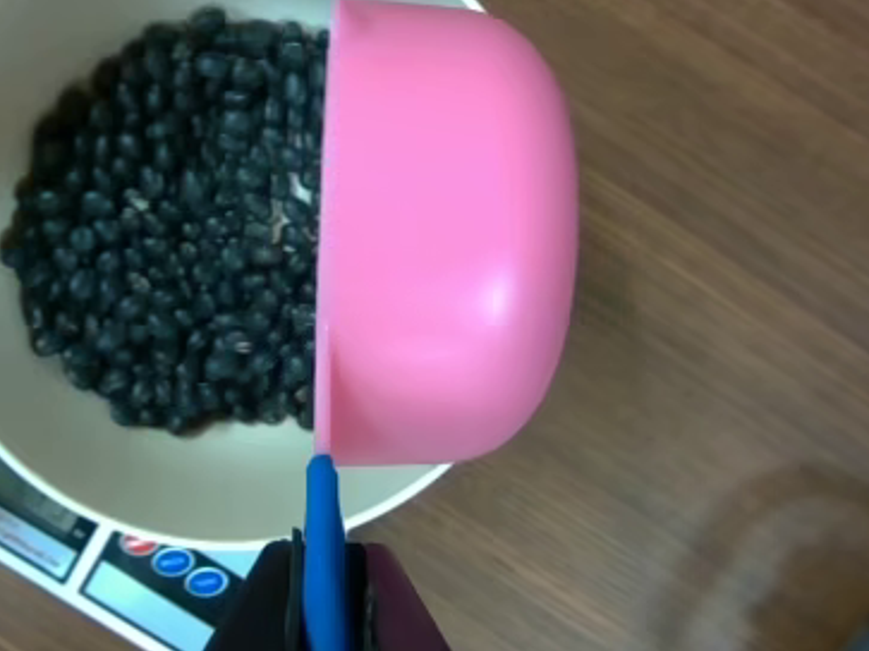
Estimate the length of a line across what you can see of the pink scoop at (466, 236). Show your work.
True size ≈ 3.7 cm
Edges: (319, 229), (575, 242)
Size in the image = sqrt((575 - 319)^2 + (242 - 229)^2) = 256 px
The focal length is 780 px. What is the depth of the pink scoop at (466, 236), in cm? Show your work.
Distance from the camera = focal length * true size / size in the image = 780 * 3.7 / 256 = 11.3 cm
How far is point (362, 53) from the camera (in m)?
0.110
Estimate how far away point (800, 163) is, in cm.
29.5
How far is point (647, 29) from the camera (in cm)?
29.4
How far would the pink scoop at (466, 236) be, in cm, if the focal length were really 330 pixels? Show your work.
Distance from the camera = focal length * true size / size in the image = 330 * 3.7 / 256 = 4.8 cm
